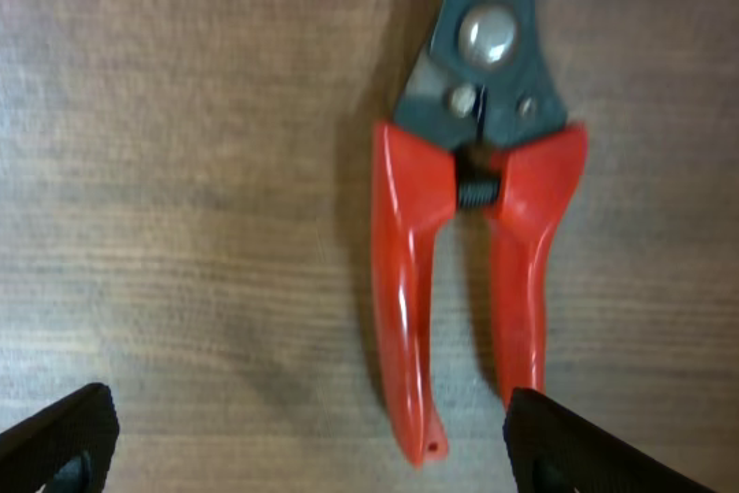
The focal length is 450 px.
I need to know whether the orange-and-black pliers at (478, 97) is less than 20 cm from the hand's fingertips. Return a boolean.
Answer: true
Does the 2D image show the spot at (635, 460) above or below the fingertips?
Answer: below
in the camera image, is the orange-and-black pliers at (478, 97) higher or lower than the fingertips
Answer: higher
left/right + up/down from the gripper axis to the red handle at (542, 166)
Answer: right: 5.5 cm, up: 4.5 cm
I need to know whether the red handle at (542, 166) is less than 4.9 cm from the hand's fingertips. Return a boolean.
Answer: false
